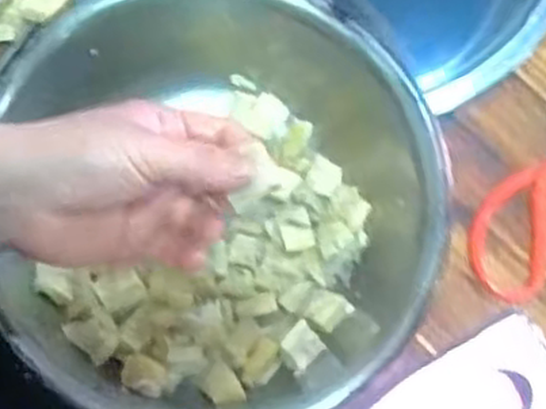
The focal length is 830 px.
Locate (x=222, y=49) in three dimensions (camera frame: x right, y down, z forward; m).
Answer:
(-0.034, -0.103, 0.550)

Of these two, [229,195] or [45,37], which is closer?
[229,195]

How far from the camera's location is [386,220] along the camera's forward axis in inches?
20.98

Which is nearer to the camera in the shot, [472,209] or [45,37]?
[45,37]

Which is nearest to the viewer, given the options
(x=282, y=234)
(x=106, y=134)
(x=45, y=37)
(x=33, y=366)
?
(x=106, y=134)

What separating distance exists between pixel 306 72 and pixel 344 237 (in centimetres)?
12.0

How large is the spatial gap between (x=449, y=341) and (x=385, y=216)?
3.67 inches

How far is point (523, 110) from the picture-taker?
594mm

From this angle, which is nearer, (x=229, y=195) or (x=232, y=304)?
(x=229, y=195)

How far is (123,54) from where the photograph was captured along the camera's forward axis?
53.3 centimetres

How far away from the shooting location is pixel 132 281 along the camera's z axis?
1.700ft

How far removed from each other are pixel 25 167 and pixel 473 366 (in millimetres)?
317

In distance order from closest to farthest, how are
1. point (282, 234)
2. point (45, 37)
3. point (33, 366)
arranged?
1. point (33, 366)
2. point (45, 37)
3. point (282, 234)

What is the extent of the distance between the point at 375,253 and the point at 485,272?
0.260 feet

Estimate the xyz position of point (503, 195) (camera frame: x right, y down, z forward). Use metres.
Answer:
(0.153, -0.006, 0.575)

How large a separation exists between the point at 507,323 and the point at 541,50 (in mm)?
200

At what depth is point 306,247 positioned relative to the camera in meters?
0.54

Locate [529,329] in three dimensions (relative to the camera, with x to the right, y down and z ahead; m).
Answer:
(0.161, 0.079, 0.545)

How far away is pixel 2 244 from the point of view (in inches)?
15.20

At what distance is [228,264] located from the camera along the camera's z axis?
21.54 inches

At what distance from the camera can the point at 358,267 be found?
0.54 m

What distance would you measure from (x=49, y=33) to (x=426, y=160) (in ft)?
0.77

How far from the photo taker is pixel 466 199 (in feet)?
1.87
